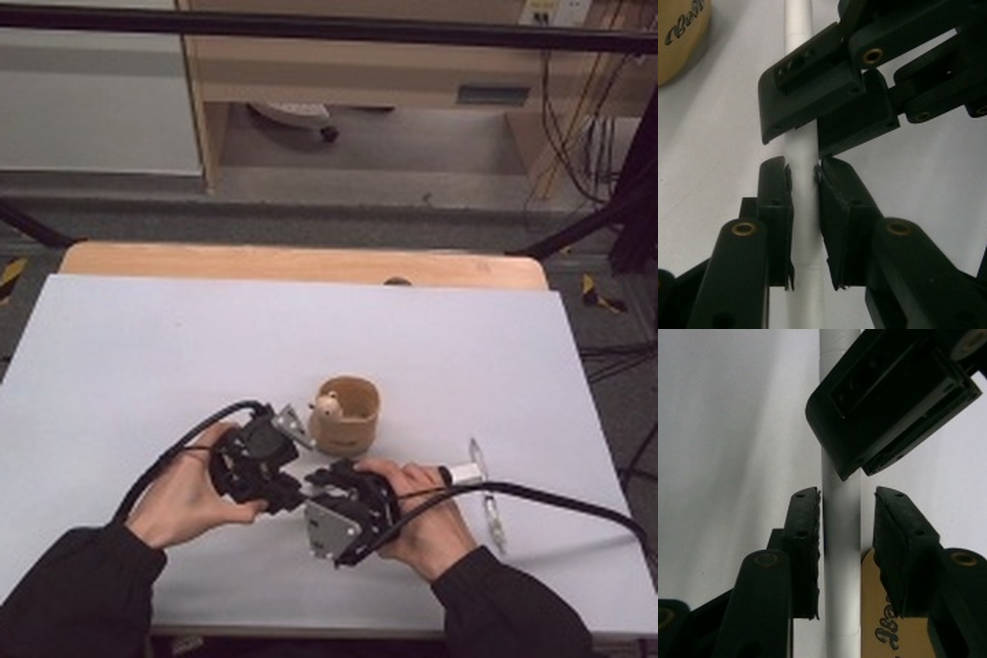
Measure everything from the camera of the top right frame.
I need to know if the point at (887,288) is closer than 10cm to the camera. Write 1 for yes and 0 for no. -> 1
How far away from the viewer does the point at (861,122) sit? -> 11.3cm.
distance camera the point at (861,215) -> 7.5cm.
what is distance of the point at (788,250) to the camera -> 7.5cm.
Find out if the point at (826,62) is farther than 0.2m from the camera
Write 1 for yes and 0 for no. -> 0
